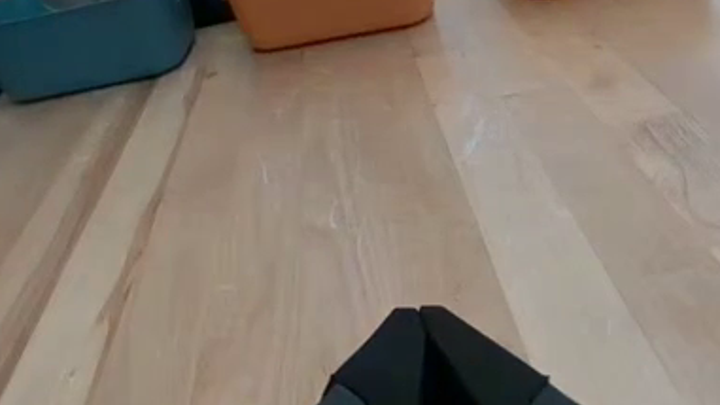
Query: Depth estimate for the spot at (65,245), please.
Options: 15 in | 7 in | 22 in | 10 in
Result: 15 in
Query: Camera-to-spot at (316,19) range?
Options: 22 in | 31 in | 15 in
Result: 22 in
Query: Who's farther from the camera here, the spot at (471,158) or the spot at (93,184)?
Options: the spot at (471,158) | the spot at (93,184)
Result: the spot at (93,184)
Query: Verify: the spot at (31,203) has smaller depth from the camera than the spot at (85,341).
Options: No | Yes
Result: No
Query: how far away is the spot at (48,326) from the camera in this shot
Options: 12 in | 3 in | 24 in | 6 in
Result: 12 in
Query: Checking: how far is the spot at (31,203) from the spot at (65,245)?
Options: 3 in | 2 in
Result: 3 in
